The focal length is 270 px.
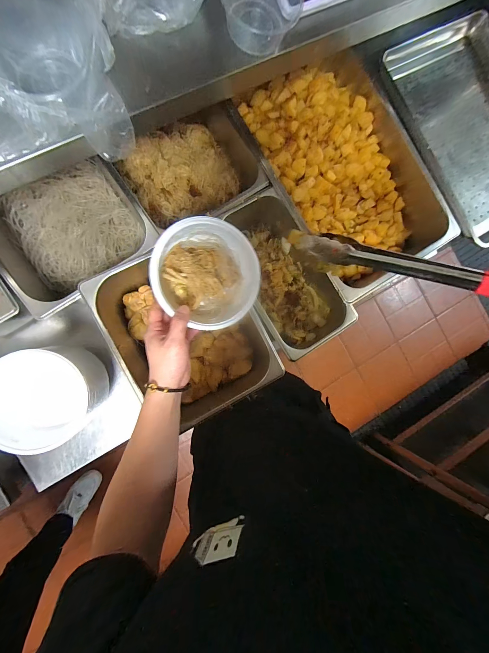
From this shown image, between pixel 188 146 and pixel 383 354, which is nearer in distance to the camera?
pixel 188 146

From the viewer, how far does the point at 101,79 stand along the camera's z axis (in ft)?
1.052

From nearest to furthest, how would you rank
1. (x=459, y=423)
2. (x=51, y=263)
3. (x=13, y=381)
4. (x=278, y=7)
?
1. (x=278, y=7)
2. (x=13, y=381)
3. (x=51, y=263)
4. (x=459, y=423)

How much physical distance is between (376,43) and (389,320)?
1.166 m

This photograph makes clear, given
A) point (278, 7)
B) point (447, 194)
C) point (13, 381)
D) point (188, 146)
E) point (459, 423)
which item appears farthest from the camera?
point (459, 423)

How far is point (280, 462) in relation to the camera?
568 mm

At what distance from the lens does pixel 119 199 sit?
23.06 inches

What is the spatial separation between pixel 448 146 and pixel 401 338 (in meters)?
0.971

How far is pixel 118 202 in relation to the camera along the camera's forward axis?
586 mm

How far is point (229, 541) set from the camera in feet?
0.766

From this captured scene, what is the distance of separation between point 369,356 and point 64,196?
147.2 centimetres

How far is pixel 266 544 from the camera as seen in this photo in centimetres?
50.4

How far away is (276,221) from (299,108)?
0.228m

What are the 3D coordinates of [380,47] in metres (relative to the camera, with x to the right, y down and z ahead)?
(0.346, -0.708, 0.676)

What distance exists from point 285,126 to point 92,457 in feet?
2.760

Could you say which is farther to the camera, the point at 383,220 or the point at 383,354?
the point at 383,354

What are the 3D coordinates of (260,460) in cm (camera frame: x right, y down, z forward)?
(3.5, 29.4, 58.4)

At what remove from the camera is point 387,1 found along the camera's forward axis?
51.1 cm

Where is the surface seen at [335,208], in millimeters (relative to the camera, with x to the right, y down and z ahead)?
(214, -276, 624)

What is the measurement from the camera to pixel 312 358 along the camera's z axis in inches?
56.85

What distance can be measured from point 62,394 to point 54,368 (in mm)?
59

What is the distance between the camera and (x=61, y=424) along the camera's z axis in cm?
55.9

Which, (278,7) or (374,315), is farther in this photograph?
(374,315)
